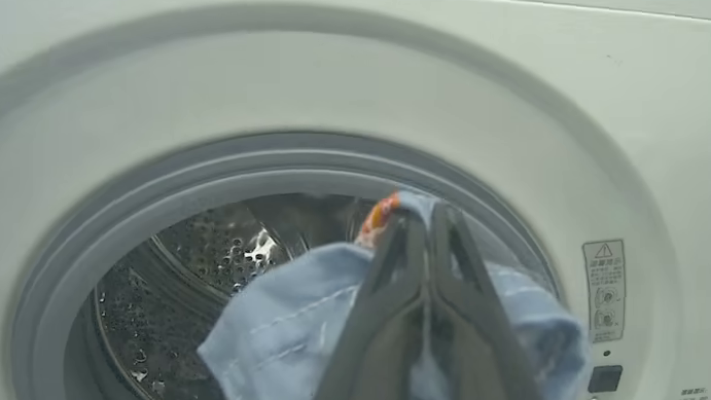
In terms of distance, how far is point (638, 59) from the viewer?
8.62 inches

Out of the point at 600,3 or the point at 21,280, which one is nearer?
the point at 600,3

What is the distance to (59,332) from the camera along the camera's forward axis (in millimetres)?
285

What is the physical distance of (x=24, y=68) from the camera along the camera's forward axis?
21.2 cm

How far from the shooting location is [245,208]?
0.268 metres

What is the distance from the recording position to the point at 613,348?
0.325 metres

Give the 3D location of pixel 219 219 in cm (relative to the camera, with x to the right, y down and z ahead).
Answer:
(-6.9, 1.0, 27.7)

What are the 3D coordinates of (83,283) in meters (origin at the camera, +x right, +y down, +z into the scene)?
(-0.130, 0.040, 0.272)

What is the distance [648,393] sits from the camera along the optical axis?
1.106 ft

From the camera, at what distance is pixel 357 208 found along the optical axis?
267mm

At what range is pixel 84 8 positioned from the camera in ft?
0.671

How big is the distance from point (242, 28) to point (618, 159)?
189mm

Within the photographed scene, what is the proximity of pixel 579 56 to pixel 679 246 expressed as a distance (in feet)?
0.445

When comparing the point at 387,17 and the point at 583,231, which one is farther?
the point at 583,231

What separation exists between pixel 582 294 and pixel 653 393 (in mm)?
107

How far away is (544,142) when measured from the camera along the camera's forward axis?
24.6 cm

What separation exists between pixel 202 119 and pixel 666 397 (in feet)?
1.117

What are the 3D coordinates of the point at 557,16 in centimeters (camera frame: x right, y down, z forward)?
(8.9, -8.2, 21.1)

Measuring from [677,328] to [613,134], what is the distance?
0.154m

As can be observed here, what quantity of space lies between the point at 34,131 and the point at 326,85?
12.5cm
